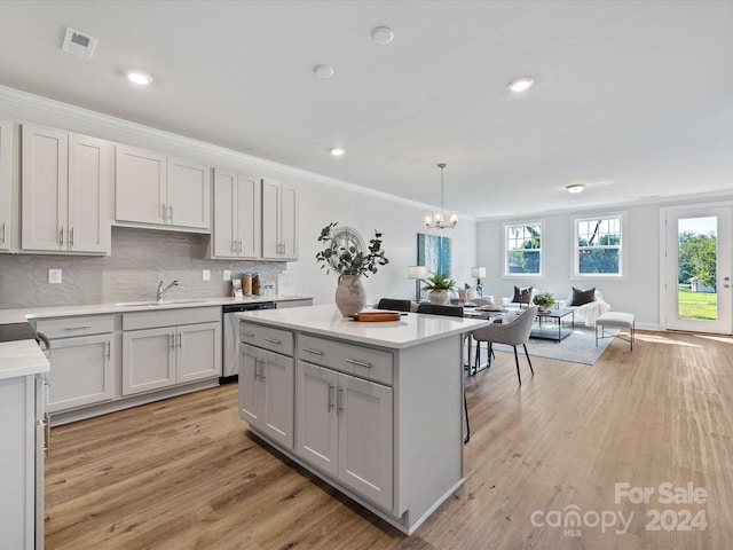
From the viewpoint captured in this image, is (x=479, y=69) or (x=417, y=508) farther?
(x=479, y=69)

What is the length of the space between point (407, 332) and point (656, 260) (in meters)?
7.50

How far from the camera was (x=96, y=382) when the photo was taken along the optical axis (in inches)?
108

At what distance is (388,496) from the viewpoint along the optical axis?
1.55 meters

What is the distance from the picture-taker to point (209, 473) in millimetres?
2059

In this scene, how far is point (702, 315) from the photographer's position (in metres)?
6.36

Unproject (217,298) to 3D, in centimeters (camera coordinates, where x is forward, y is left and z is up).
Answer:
(393, 170, -27)

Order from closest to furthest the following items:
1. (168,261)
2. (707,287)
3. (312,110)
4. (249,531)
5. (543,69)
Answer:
(249,531) < (543,69) < (312,110) < (168,261) < (707,287)

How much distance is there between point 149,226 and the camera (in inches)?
127

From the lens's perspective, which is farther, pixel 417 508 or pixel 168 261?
pixel 168 261

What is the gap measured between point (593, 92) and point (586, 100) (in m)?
0.13

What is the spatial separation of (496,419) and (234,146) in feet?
12.6

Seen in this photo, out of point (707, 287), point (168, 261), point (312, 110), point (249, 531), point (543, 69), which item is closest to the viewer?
point (249, 531)

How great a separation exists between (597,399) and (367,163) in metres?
3.62

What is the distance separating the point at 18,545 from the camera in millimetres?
996

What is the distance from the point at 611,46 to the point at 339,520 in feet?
10.2

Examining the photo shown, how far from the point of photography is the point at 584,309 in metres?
6.78

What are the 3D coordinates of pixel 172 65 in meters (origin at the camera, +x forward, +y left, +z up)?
(2.38, 1.34, 1.44)

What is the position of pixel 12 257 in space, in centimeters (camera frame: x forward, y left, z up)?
(276, 282, 14)

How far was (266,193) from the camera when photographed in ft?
13.5

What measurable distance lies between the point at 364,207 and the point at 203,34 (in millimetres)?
3950

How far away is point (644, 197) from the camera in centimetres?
654
